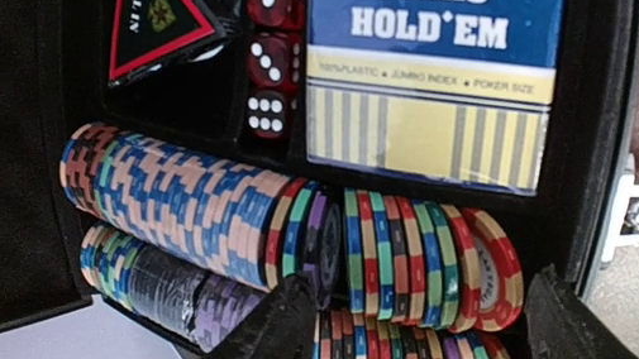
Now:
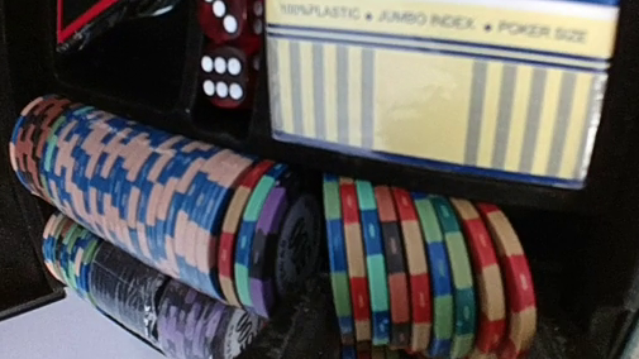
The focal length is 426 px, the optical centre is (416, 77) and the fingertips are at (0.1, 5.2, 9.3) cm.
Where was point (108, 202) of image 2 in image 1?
[166, 211]
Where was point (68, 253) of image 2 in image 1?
[109, 260]
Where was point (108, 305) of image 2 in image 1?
[145, 305]
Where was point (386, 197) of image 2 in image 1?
[392, 203]
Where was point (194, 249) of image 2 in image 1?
[245, 245]
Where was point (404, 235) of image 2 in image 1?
[406, 228]
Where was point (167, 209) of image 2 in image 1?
[223, 214]
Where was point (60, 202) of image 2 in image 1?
[112, 213]
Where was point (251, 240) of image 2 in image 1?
[294, 235]
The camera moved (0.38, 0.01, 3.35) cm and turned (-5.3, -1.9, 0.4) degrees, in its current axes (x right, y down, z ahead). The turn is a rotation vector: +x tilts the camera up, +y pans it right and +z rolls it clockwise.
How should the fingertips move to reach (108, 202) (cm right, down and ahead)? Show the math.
In image 1: (166, 211)
Lens distortion: too large to triangulate
Depth by eye ≈ 8.4 cm
Right of the camera ≈ -7.7 cm
Down from the camera ≈ 3.1 cm
From the fingertips = (right, down, depth) − fingertips = (-7.7, 3.1, 8.4) − (0.1, 5.2, 9.3) = (-7.8, -2.1, -0.9) cm
Between the fingers? no
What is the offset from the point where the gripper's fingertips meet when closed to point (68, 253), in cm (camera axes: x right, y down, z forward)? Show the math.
In image 1: (109, 260)
Lens distortion: too large to triangulate
Depth by eye ≈ 10.6 cm
Right of the camera ≈ -12.2 cm
Down from the camera ≈ 6.2 cm
From the fingertips = (right, down, depth) − fingertips = (-12.2, 6.2, 10.6) − (0.1, 5.2, 9.3) = (-12.3, 1.0, 1.3) cm
Between the fingers? no
